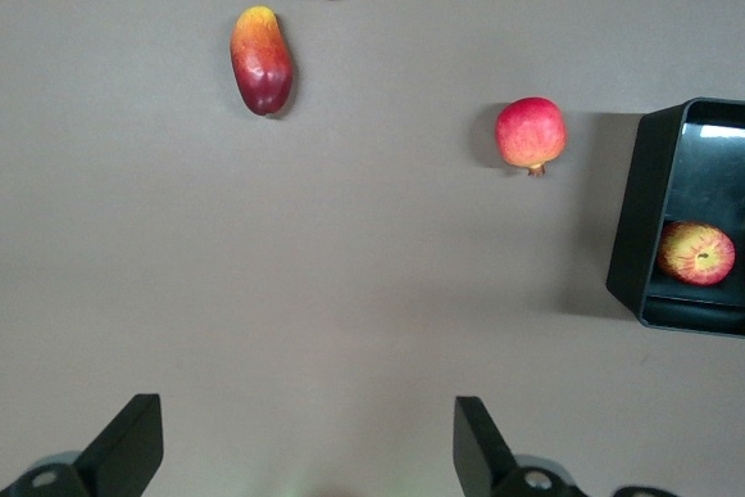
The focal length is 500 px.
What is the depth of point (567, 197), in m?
0.616
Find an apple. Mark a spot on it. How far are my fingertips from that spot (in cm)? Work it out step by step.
Where the fingertips would meet: pixel (307, 422), depth ≈ 16.4 cm
Apple: pixel (695, 252), depth ≈ 55.3 cm
Forward = object depth − fingertip depth = 55.3 − 16.4 = 38.9 cm
Right of the fingertips ≈ 41.1 cm
Down from the fingertips ≈ -4.2 cm
Straight-line distance = √(forward² + right² + down²) = √(38.9² + 41.1² + (-4.2)²) = 56.7 cm
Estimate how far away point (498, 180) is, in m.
0.618
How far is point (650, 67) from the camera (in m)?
0.581
